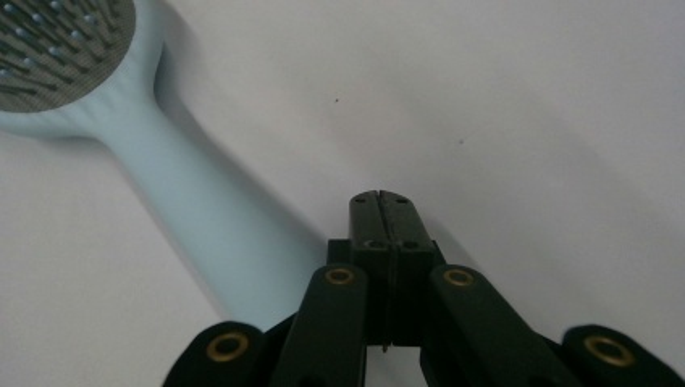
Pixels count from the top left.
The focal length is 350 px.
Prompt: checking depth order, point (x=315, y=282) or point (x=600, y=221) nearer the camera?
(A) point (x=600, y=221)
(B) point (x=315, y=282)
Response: (B)

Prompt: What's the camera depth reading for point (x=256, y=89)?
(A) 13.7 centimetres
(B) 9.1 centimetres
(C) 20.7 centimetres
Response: (A)

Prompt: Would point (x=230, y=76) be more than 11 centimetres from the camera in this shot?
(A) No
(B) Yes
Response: (B)

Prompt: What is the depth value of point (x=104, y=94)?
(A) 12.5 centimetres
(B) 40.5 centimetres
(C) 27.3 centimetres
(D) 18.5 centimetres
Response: (A)

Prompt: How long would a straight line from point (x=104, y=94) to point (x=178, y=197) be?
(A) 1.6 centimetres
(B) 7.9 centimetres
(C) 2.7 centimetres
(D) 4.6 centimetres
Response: (D)

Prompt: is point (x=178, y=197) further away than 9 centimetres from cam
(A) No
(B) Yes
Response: (B)

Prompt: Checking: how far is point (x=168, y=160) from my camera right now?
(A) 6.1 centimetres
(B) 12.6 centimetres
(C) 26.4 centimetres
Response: (B)

